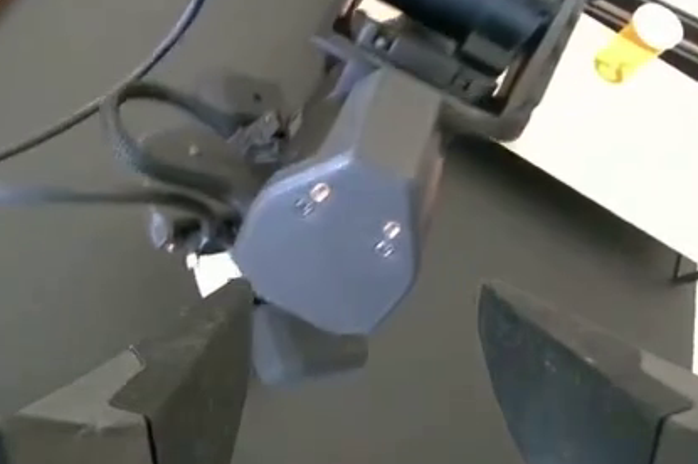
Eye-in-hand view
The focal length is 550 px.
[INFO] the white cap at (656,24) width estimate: 46 mm.
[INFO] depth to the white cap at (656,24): 485 mm.
